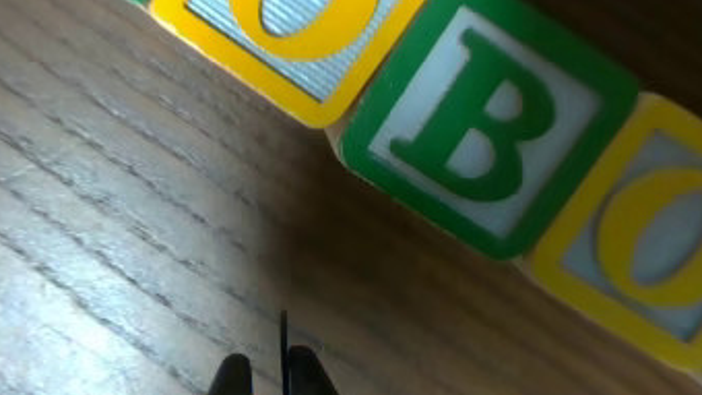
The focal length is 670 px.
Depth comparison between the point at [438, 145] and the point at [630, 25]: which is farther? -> point at [630, 25]
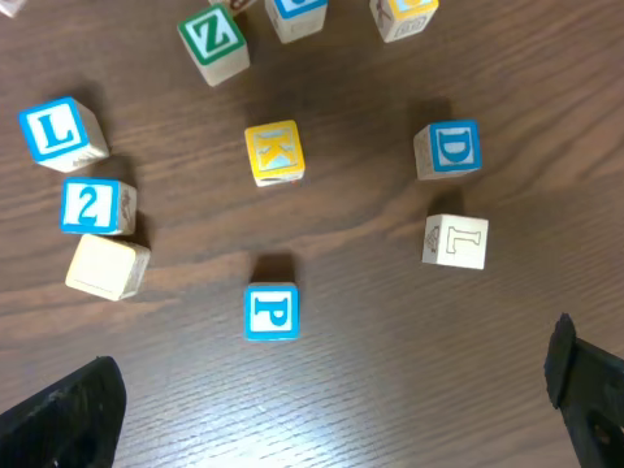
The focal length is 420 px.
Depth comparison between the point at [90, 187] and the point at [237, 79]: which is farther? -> point at [237, 79]
